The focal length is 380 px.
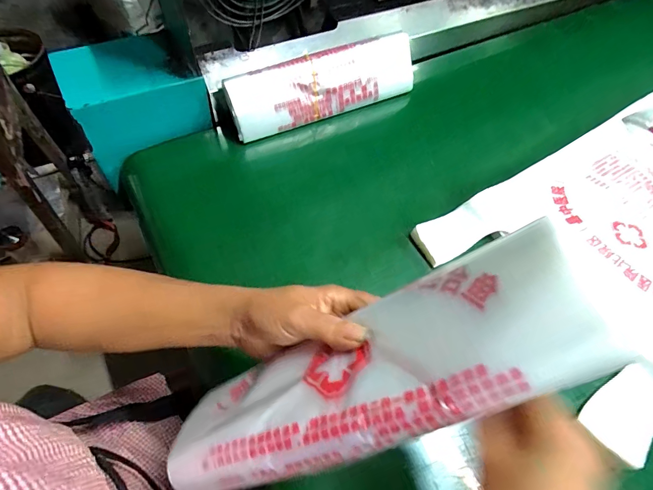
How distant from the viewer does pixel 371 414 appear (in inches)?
8.36

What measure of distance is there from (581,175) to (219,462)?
0.56 meters

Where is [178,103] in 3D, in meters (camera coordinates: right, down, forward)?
(-0.201, -0.192, 0.514)

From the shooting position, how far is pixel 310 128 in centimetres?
59.0

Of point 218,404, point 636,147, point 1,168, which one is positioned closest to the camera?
point 218,404

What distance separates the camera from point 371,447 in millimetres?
214

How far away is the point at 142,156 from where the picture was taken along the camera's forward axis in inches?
21.50

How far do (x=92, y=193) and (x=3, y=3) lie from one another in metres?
1.59

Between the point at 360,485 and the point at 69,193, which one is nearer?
the point at 360,485

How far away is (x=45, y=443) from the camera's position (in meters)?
0.25

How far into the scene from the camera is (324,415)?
230mm

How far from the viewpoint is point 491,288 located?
0.653 ft

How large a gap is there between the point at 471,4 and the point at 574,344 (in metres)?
0.69

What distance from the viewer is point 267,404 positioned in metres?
0.26

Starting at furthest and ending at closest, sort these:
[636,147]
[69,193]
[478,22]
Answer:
[69,193], [478,22], [636,147]

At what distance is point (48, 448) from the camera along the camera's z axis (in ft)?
0.82

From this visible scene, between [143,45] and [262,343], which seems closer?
[262,343]

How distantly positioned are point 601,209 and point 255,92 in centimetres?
48.7

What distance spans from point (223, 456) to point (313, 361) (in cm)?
8.7

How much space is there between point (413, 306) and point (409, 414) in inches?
2.48

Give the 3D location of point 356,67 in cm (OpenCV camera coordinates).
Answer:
(4.6, -27.2, 57.9)

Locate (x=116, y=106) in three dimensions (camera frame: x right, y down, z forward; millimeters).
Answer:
(-267, -176, 480)

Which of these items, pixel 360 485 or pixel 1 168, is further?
pixel 1 168
